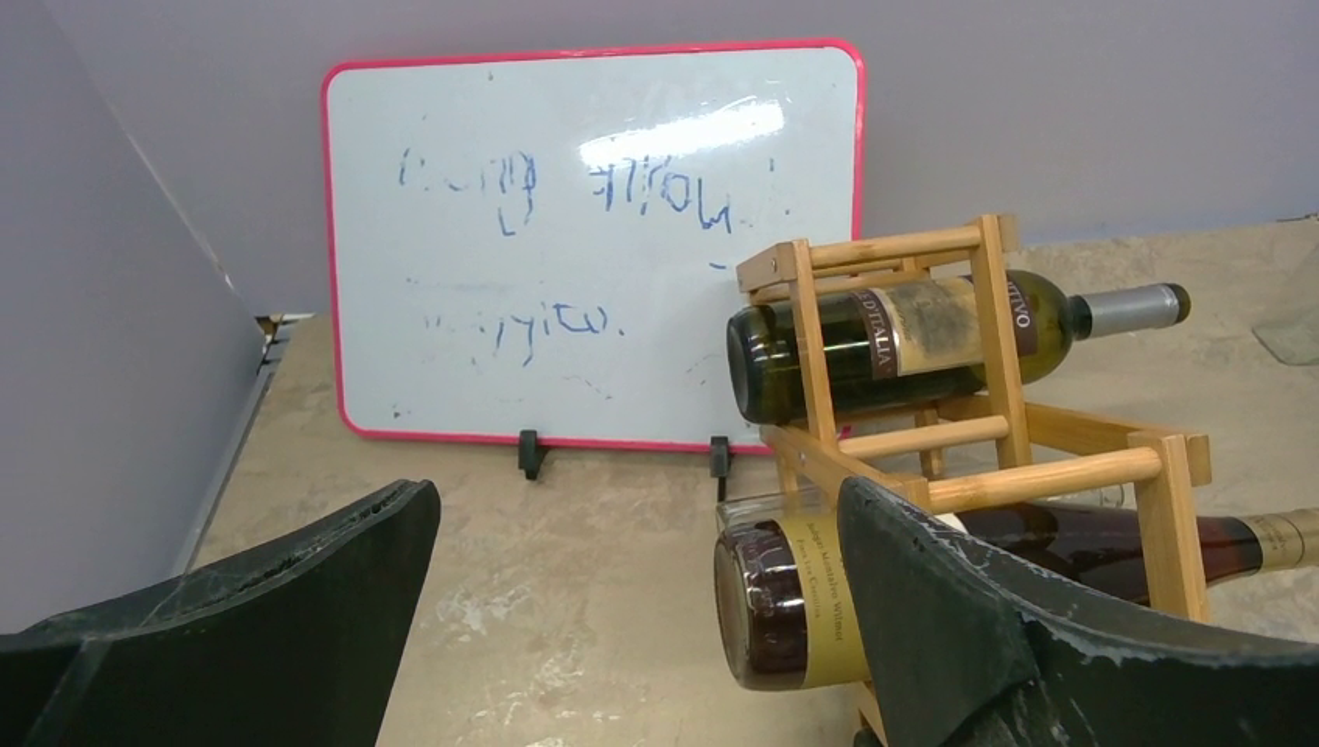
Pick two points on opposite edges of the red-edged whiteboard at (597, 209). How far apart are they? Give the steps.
True size: about 29.8 cm
Endpoints: (592, 51), (606, 447)
Apparent size = sqrt((606 - 592)^2 + (447 - 51)^2) = 396 px
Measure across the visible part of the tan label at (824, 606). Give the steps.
True size: about 6.9 cm
Endpoints: (811, 515), (836, 683)
Apparent size = sqrt((836 - 811)^2 + (683 - 515)^2) = 170 px
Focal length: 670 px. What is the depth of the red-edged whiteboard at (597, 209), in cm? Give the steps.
Distance from the camera = focal length * true size / apparent size = 670 * 29.8 / 396 = 50.4 cm
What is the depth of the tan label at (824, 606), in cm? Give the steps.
Distance from the camera = focal length * true size / apparent size = 670 * 6.9 / 170 = 27.2 cm
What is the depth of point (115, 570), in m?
0.482
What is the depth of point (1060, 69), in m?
0.587
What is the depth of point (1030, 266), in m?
0.690
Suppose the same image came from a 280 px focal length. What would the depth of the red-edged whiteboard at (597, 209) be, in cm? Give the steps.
Distance from the camera = focal length * true size / apparent size = 280 * 29.8 / 396 = 21.1 cm
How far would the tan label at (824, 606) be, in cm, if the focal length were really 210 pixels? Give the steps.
Distance from the camera = focal length * true size / apparent size = 210 * 6.9 / 170 = 8.5 cm
